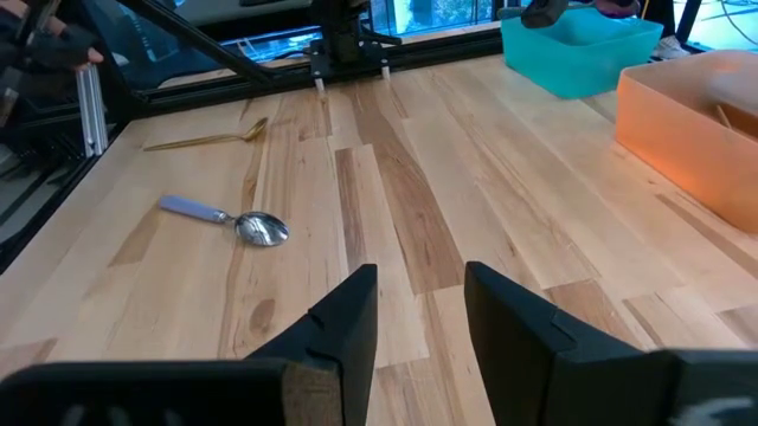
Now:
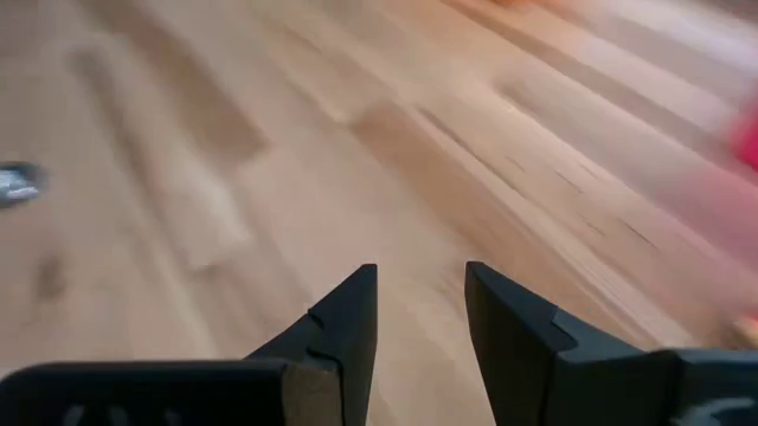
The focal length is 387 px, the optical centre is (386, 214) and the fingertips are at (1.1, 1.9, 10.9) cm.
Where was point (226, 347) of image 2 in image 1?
out of view
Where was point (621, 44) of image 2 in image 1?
out of view
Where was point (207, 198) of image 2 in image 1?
[402, 303]
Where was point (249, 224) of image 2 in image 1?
[432, 345]
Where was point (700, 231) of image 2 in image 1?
out of view
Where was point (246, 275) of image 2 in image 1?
[417, 391]
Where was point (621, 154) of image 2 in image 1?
out of view
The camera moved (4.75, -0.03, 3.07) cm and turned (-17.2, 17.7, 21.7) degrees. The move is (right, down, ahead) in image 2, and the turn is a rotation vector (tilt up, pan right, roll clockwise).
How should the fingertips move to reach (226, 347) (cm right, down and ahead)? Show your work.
In image 1: out of view, so can't triangulate
Estimated depth ≈ 19.2 cm
Right of the camera = (x - centre x) · depth / focal length = (226 - 386) · 19.2 / 387 = -7.9 cm
Down from the camera = (y - centre y) · depth / focal length = (347 - 214) · 19.2 / 387 = 6.6 cm
From the fingertips = (right, down, depth) - fingertips = (-7.9, 6.6, 19.2) - (1.1, 1.9, 10.9) = (-9.0, 4.7, 8.3) cm
If I closed now, would that point be between the fingertips? no
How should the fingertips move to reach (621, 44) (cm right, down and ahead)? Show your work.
In image 1: out of view, so can't triangulate
Estimated depth ≈ 26.2 cm
Right of the camera ≈ 16.1 cm
Down from the camera ≈ -11.7 cm
From the fingertips = (right, down, depth) - fingertips = (16.1, -11.7, 26.2) - (1.1, 1.9, 10.9) = (15.0, -13.6, 15.3) cm
If I closed now, would that point be between the fingertips? no
